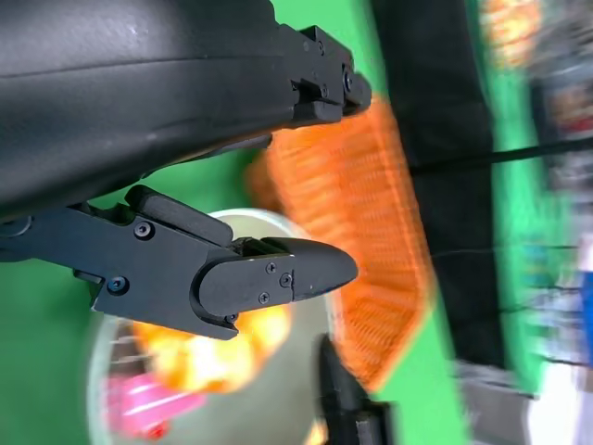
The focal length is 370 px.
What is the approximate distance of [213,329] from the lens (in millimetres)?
112

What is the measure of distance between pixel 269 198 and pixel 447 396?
58.2 centimetres

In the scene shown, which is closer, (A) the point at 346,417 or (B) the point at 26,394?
(A) the point at 346,417

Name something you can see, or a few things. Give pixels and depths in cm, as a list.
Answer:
- bowl [306,372]: 32.8 cm

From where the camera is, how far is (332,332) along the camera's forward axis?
0.320 metres

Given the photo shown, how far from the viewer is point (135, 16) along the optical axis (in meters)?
0.065

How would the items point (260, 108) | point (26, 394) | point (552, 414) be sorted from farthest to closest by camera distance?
point (552, 414)
point (26, 394)
point (260, 108)

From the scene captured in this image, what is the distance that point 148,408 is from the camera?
22.7 cm

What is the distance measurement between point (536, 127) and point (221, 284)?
115.7 cm

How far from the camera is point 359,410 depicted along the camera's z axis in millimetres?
192

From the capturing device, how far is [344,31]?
0.519 metres

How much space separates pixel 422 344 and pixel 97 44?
66.6cm

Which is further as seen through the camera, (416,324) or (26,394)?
(416,324)

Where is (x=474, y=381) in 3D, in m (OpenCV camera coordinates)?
(0.484, 0.445, 1.018)

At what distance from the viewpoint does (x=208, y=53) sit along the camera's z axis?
0.076 m

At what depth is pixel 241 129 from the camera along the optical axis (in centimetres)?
8.8

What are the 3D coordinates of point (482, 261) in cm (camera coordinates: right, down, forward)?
(44.0, 9.4, 89.1)

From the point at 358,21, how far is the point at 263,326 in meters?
0.486
